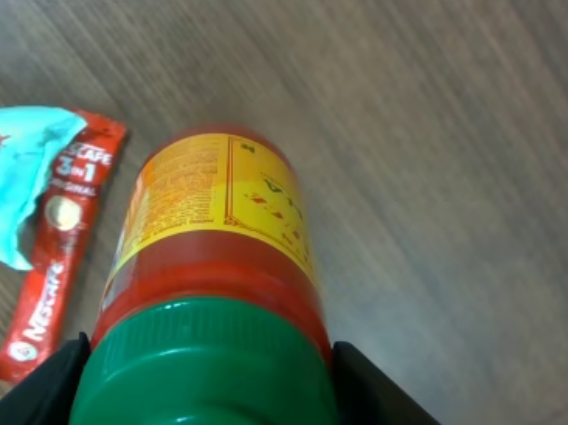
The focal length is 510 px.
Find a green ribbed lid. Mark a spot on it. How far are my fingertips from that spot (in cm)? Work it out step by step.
Where the fingertips would meet: at (209, 366), depth ~ 9.5 cm
Green ribbed lid: at (207, 390), depth ~ 6.5 cm
Forward = object depth - fingertip depth = 6.5 - 9.5 = -3.0 cm
Right of the fingertips ~ 0.0 cm
Down from the fingertips ~ -0.8 cm
Distance = sqrt(forward**2 + right**2 + down**2) = sqrt((-3.0)**2 + 0.0**2 + (-0.8)**2) = 3.1 cm
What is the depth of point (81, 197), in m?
0.24
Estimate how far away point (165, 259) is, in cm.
8.9
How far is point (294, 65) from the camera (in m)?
0.23
